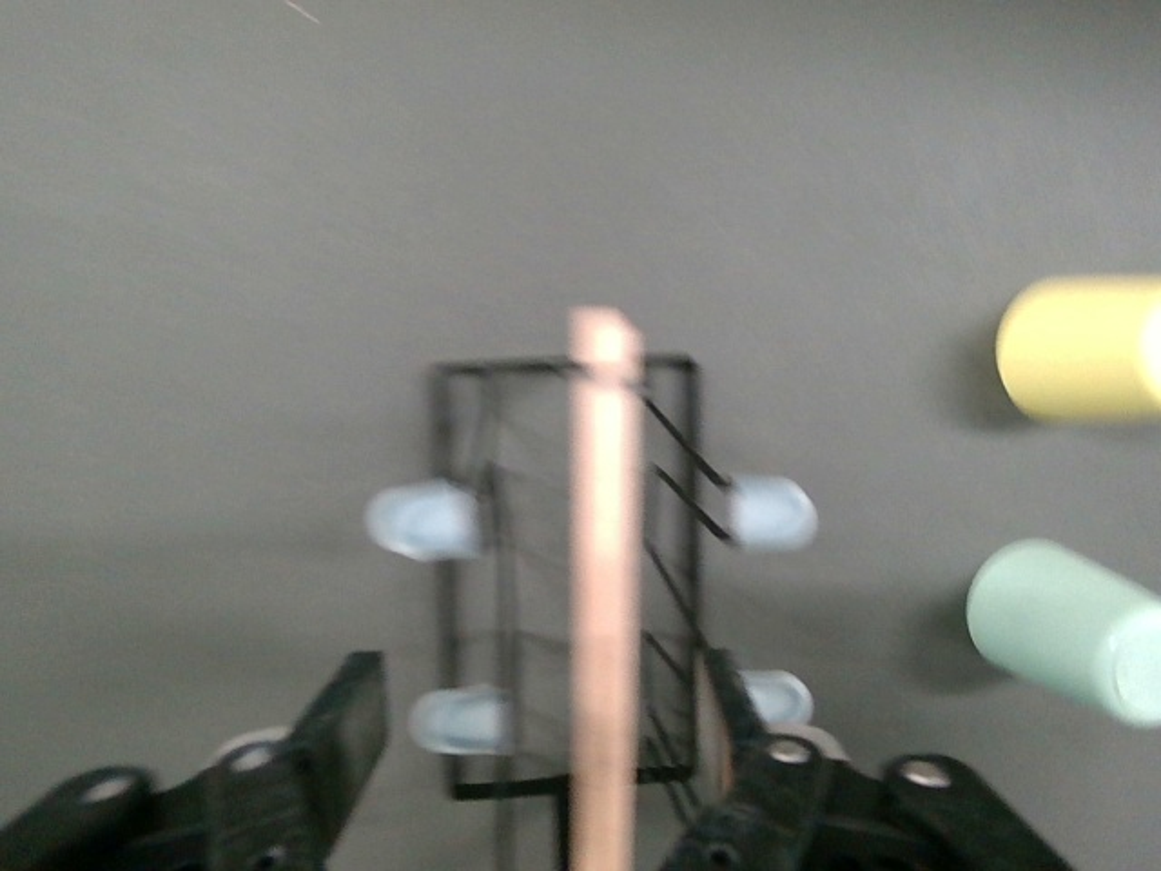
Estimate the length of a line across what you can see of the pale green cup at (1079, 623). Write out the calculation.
Actual span: about 6.7 cm
Opposite edges: (1051, 687), (1104, 568)
Span in the image = sqrt((1104 - 1051)^2 + (687 - 568)^2) = 130 px
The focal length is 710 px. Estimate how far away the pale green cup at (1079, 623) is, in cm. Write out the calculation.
Distance from the camera = focal length * actual span / span in the image = 710 * 6.7 / 130 = 36.6 cm
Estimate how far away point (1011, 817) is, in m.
0.095
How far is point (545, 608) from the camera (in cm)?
37.4
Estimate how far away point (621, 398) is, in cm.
19.8
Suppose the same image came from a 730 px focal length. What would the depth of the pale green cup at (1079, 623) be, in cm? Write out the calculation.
Distance from the camera = focal length * actual span / span in the image = 730 * 6.7 / 130 = 37.6 cm
